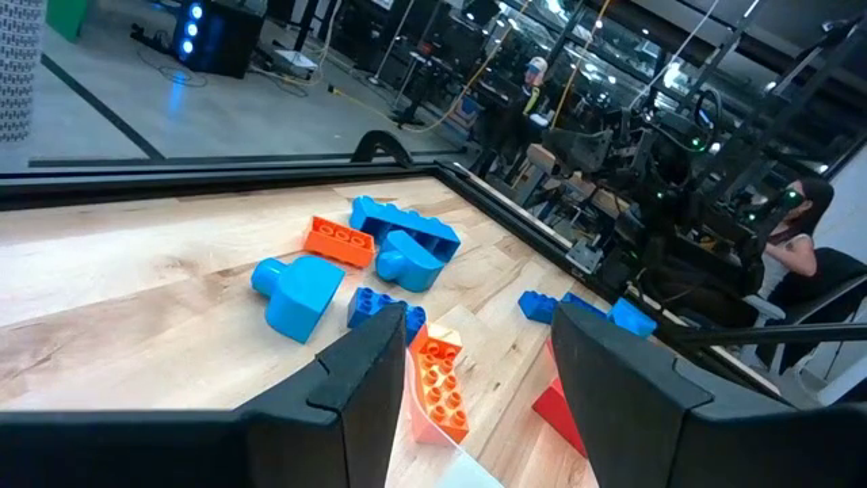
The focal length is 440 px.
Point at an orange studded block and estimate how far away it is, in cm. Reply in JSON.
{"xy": [335, 241], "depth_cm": 36.5}
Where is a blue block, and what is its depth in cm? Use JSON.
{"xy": [300, 283], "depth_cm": 28.3}
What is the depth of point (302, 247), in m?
0.36
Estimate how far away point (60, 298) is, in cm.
22.6
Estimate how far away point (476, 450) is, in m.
0.27
